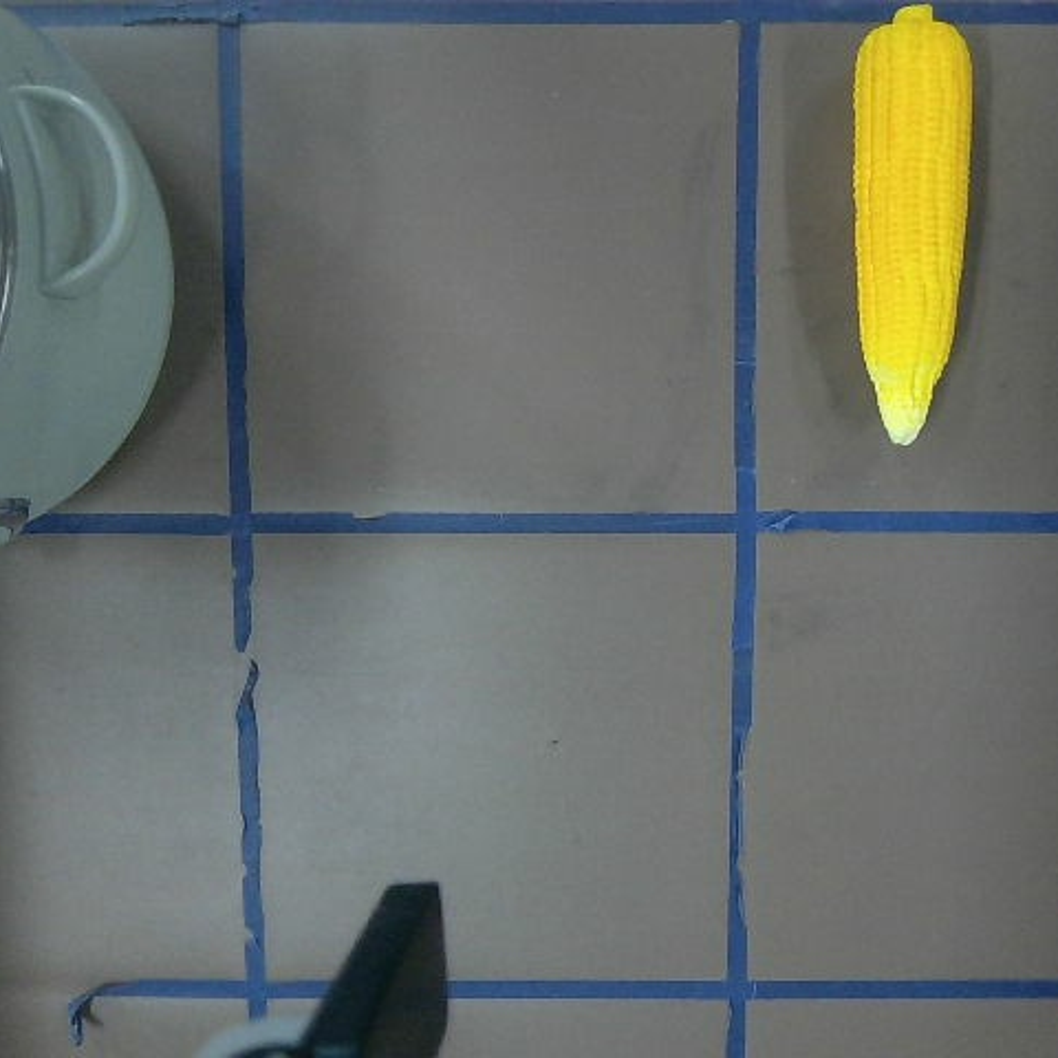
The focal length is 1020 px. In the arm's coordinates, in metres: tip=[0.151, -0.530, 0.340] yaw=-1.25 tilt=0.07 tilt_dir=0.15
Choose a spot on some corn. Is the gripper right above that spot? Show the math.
Corn: pixel (915, 65)
Going straight down, the gripper lands at: (695, 630)
Gap right in the picture: about 0.097 m
Gap up in the picture: about 0.245 m
Picture right, in the arm's axes = (cos(yaw), sin(yaw)) = (cos(-1.25), sin(-1.25)) = (0.315, -0.949)
Picture up, in the arm's axes = (-sin(yaw), cos(yaw)) = (0.949, 0.315)
Move = gap right * picture right + gap up * picture up = 0.097 * (0.315, -0.949) + 0.245 * (0.949, 0.315) = (0.263, -0.015) m
New position = tip + move = (0.151, -0.530) + (0.263, -0.015) = (0.414, -0.545) m
Distance to move = sqrt(0.263^2 + (-0.015)^2) = 0.263 m
Lined up (within 0.02 m)? 0.263 >= 0.02, so no
